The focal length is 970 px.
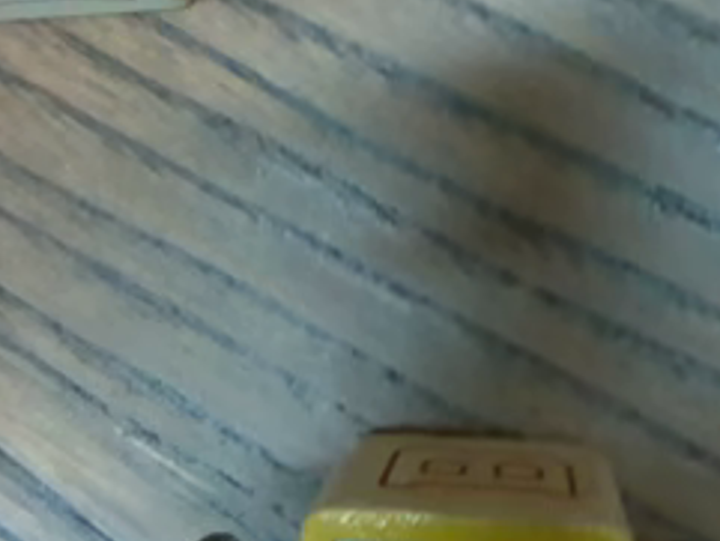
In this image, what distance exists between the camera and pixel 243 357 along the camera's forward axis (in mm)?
119

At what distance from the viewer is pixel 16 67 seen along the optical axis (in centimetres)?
12.1

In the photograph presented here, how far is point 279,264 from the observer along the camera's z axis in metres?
0.117

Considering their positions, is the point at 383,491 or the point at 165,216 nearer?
the point at 383,491

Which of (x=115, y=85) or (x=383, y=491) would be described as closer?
(x=383, y=491)

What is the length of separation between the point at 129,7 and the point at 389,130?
0.110 feet

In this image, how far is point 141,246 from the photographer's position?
0.120m

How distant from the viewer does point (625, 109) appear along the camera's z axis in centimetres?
11.0

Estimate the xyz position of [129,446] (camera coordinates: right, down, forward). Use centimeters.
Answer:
(-2.8, 2.1, 12.2)

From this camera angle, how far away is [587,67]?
11.0 centimetres

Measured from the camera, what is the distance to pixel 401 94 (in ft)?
0.374

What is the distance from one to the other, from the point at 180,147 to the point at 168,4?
0.055 ft

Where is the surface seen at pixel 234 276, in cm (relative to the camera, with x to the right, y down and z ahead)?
(-1.5, 0.1, 11.8)

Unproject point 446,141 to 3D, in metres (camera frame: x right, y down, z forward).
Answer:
(0.010, -0.015, 0.113)

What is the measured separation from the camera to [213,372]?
0.119 metres

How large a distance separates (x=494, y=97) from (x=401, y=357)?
0.033 m

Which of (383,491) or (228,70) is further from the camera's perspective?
(228,70)

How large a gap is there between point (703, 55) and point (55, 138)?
0.078 m

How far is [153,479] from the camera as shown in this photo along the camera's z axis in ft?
0.399

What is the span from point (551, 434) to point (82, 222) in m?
0.062
